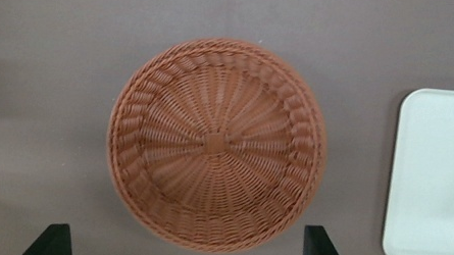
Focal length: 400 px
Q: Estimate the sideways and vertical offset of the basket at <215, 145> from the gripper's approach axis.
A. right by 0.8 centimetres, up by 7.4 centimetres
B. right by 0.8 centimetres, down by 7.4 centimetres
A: B
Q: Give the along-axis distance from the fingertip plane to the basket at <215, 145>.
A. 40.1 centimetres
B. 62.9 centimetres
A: A
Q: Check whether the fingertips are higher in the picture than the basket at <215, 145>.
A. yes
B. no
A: B
